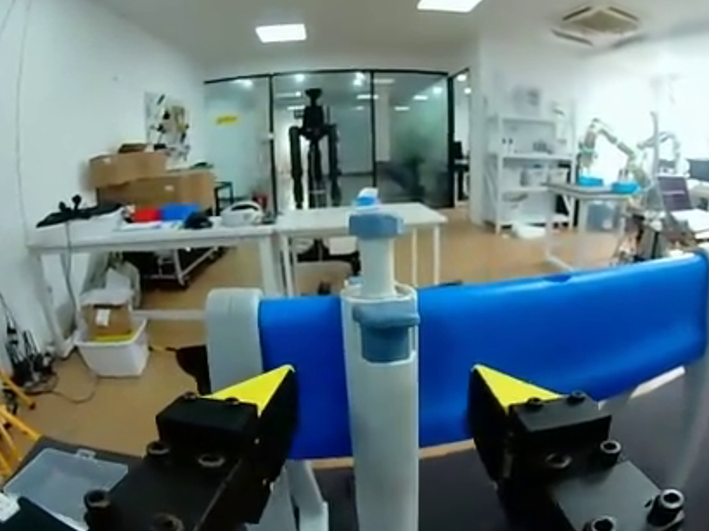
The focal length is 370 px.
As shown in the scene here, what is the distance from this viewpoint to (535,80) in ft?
13.000

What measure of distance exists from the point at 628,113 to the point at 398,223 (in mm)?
6114

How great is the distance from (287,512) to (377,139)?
5.810 m

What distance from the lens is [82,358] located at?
5.790 feet

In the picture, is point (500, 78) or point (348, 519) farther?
point (500, 78)

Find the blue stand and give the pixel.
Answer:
(597, 329)

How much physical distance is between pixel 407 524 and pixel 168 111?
189.23 inches

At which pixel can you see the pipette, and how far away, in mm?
(381, 322), 104 mm

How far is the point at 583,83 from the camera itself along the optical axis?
3956mm

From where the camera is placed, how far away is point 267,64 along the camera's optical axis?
5.061 meters

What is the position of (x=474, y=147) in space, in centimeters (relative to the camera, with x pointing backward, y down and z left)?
(-457.1, -156.9, -160.8)

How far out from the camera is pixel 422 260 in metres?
3.454

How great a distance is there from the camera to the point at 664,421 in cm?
32.0

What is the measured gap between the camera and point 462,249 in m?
3.674

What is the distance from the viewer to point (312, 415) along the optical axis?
13.9 centimetres

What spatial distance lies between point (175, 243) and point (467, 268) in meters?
2.422

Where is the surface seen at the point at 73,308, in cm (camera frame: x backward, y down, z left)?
(-186.7, 32.3, 183.1)

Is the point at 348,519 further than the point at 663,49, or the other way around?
the point at 663,49

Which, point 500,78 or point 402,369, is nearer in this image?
point 402,369
